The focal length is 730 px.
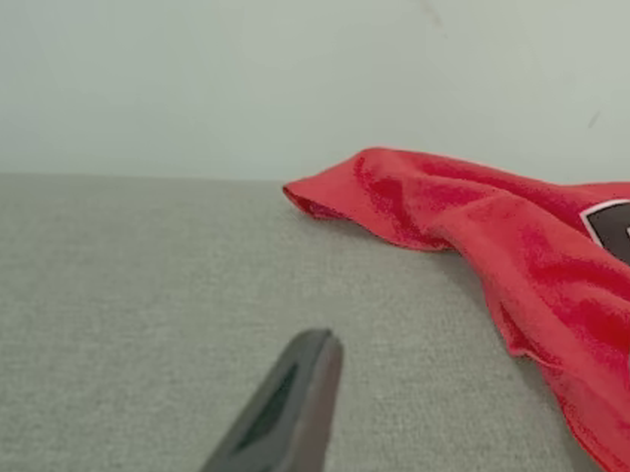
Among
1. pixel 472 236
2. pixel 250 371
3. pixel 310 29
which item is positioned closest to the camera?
pixel 250 371

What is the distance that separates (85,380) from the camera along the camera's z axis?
277mm

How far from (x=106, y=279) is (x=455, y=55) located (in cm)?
36.8

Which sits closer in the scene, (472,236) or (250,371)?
(250,371)

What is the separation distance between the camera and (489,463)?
236 millimetres

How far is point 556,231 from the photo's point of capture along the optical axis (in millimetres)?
315

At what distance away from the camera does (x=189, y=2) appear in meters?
0.577

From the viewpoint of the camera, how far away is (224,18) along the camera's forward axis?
0.582m

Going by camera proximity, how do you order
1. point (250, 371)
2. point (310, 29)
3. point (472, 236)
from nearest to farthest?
point (250, 371) < point (472, 236) < point (310, 29)

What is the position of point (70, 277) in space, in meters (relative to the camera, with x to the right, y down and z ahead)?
(-0.100, 0.018, 0.339)

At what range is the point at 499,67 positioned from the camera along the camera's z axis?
60.4cm

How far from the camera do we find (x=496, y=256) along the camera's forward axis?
0.308 metres

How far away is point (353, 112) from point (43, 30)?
0.768 ft

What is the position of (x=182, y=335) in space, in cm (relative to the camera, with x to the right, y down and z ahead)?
(-4.9, 3.8, 29.9)

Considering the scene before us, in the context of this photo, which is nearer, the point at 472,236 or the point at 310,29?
the point at 472,236

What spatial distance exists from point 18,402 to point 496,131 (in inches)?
18.40

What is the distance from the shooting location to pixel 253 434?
8.7 cm

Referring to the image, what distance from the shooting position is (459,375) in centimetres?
27.3

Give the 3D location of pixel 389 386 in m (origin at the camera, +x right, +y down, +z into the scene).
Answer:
(0.028, 0.055, 0.269)

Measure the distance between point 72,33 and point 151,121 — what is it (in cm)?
8.3

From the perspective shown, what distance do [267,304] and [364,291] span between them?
0.136ft

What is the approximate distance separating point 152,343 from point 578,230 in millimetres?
198
